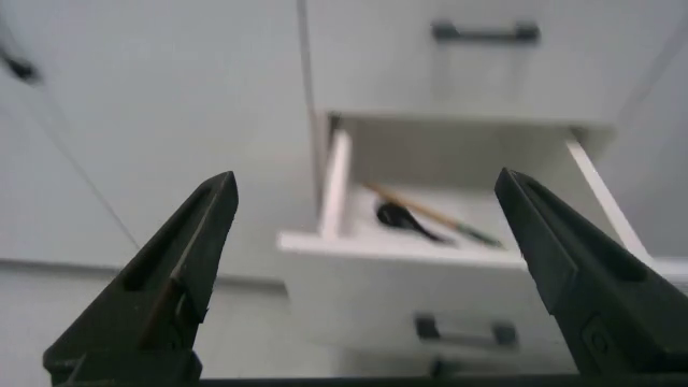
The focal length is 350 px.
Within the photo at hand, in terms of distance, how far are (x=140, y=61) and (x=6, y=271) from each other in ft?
2.67

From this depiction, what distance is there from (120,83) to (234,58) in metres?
0.15

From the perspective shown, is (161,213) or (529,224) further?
(161,213)

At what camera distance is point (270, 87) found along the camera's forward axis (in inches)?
17.98

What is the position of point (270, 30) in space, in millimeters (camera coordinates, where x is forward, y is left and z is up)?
(390, 82, 190)

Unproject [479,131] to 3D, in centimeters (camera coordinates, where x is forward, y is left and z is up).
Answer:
(57.6, -22.6, 11.2)

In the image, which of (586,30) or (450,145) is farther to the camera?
(450,145)

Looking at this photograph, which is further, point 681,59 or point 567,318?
point 681,59

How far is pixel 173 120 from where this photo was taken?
19.56 inches

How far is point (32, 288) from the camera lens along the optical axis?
84.0 cm

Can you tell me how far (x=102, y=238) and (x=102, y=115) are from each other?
0.42 meters

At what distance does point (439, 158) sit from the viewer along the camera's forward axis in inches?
23.87

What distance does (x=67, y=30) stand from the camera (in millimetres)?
378

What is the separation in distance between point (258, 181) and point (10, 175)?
1.366 ft

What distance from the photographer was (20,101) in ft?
1.49

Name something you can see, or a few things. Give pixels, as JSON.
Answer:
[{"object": "spoon", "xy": [403, 218]}]

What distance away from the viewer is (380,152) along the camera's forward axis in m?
0.60

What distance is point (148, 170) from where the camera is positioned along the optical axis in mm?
586
